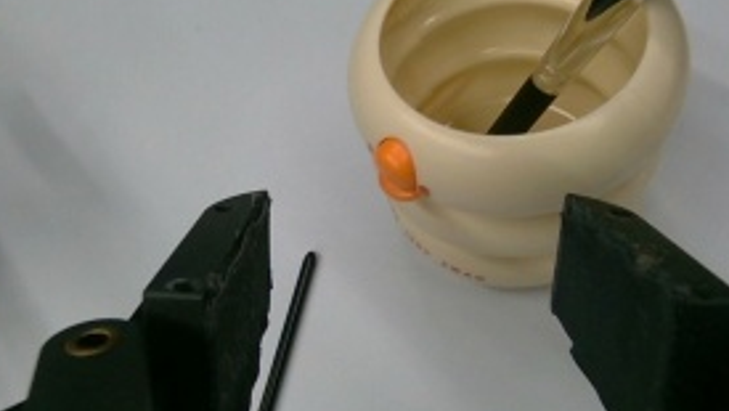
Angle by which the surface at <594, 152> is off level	54 degrees
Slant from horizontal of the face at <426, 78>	81 degrees
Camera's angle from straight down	29 degrees
